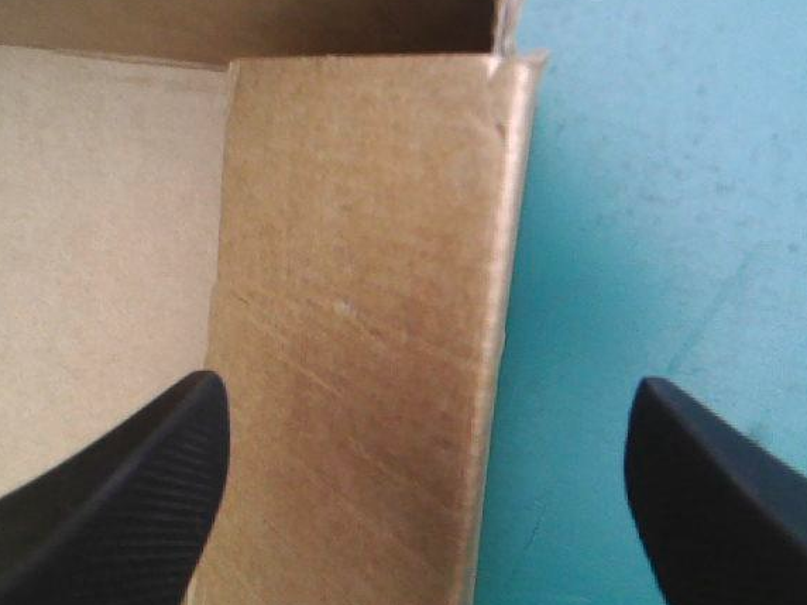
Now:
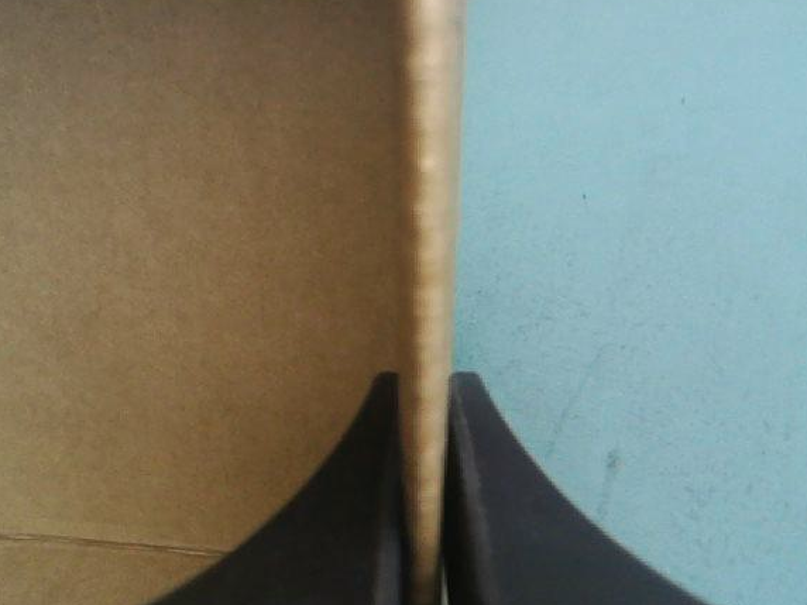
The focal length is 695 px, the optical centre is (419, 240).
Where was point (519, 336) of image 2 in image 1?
[597, 233]
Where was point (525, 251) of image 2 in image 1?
[612, 72]
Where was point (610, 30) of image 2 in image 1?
out of view
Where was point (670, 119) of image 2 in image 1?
out of view
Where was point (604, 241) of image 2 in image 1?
[774, 41]
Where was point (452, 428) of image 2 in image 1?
on the gripper
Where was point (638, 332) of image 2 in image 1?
out of view
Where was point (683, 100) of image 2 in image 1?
out of view
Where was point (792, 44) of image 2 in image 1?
out of view
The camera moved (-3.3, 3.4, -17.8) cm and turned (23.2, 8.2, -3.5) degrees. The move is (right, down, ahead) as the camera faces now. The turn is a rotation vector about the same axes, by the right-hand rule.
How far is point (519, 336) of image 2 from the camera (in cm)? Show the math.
Match in image 1: (597, 233)
Lens distortion: small
Corrected for the turn = (597, 233) rotated by (-23.2, -8.2, 3.5) degrees = (494, 535)
Parallax in y = 535 − 336 = 199 px
Pixels from centre = 535 − 240 = 295 px
Depth = (focal length × move down − pixels from centre × move ahead) / parallax = (695 × 3.4 − 295 × (-17.8)) / 199 = (2363 − (-5251)) / 199 = 7614 / 199 = 38.3 cm
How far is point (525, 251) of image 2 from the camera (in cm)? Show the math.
Match in image 1: (612, 72)
Lens distortion: small
Corrected for the turn = (612, 72) rotated by (-23.2, -8.2, 3.5) degrees = (506, 367)
Parallax in y = 367 − 251 = 116 px
Pixels from centre = 367 − 240 = 127 px
Depth = (focal length × move down − pixels from centre × move ahead) / parallax = (695 × 3.4 − 127 × (-17.8)) / 116 = (2363 − (-2260.6)) / 116 = 4623.6 / 116 = 39.9 cm
